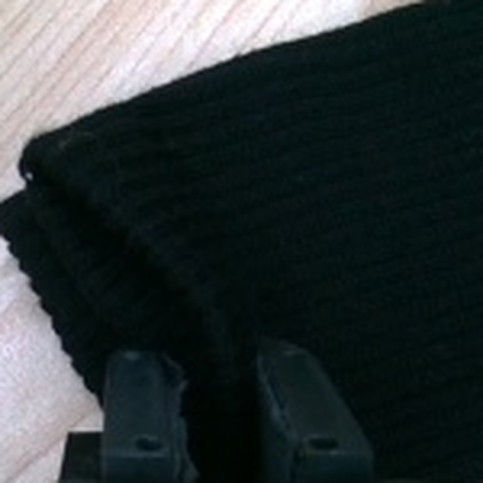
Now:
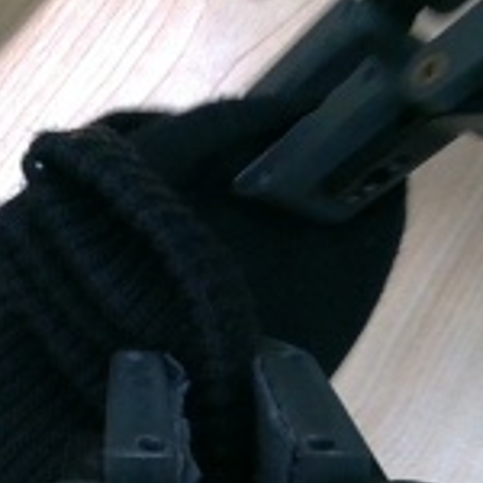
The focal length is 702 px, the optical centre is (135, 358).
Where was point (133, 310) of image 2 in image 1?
moved
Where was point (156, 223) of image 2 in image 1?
moved
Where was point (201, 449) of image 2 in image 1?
on the gripper
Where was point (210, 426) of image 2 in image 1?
moved
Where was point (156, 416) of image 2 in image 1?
on the gripper
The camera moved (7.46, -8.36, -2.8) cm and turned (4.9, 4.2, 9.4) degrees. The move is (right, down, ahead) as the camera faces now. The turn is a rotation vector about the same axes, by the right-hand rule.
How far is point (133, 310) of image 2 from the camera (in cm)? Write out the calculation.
In image 1: it moved, so can't triangulate
Estimated depth: about 9.8 cm
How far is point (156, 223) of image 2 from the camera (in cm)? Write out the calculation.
In image 1: it moved, so can't triangulate
Estimated depth: about 9.6 cm
